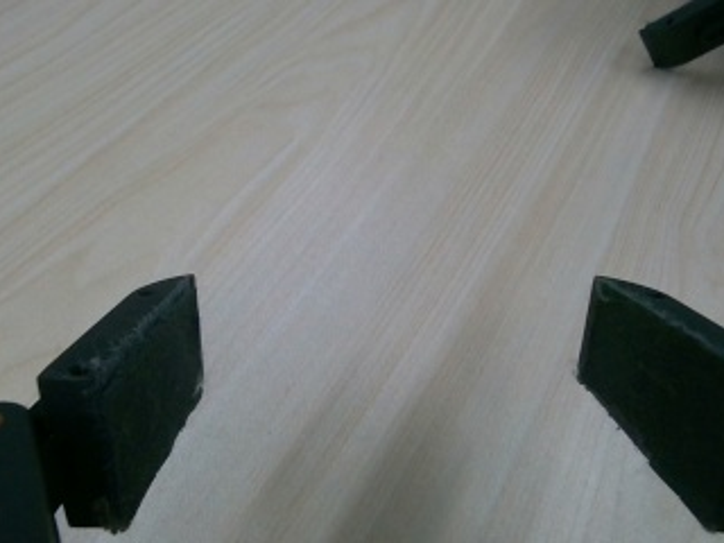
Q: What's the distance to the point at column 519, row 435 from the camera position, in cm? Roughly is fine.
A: ~14 cm
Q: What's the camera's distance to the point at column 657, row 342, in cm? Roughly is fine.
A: ~8 cm
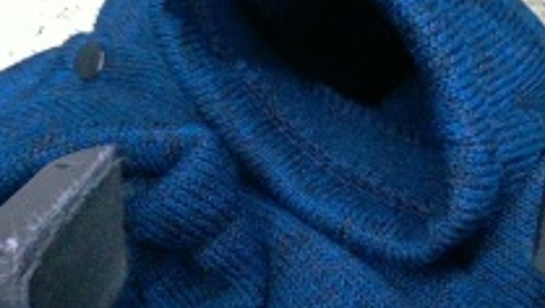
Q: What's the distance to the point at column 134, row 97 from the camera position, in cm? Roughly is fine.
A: ~12 cm
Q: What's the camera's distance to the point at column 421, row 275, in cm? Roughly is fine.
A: ~10 cm
